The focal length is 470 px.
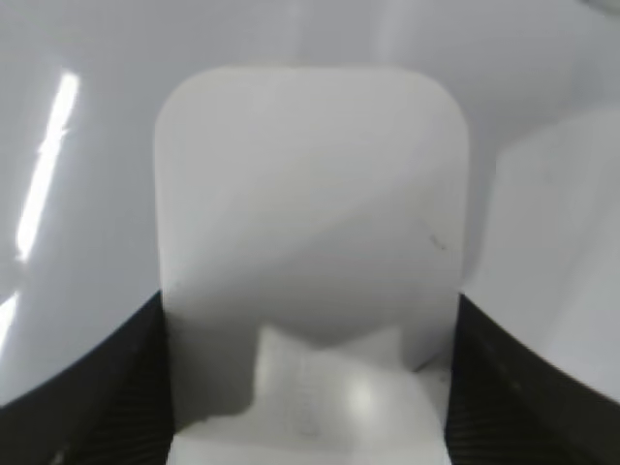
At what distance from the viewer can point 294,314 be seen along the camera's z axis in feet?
0.324

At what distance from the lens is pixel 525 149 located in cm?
18.8

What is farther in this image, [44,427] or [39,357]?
[39,357]

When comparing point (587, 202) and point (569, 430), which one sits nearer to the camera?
point (569, 430)

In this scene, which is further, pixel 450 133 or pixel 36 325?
pixel 36 325

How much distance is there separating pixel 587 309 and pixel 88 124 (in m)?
0.217

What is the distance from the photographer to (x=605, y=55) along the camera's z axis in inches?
6.96

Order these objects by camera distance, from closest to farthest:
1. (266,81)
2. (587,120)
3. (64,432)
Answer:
(64,432) < (266,81) < (587,120)

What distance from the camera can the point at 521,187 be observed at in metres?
0.191

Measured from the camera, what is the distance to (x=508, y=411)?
7.8 cm

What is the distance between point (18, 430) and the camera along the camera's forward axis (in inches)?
2.54

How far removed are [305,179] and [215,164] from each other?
1.8 cm

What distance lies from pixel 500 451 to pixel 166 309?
6.9cm

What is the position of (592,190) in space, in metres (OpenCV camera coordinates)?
(0.108, -0.010, 0.186)

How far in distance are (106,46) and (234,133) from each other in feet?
0.429

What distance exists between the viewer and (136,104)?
0.195 m

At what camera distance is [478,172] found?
0.191 m

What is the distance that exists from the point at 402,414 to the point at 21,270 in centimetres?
18.7

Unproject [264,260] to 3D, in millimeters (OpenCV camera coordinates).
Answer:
(-10, 9, 97)

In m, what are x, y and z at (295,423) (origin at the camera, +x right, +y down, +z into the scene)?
(-0.004, 0.045, 0.104)

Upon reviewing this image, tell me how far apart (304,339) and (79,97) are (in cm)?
15.4

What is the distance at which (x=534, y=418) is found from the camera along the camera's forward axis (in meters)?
0.070

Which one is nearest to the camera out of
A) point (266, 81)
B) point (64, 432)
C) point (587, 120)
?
point (64, 432)
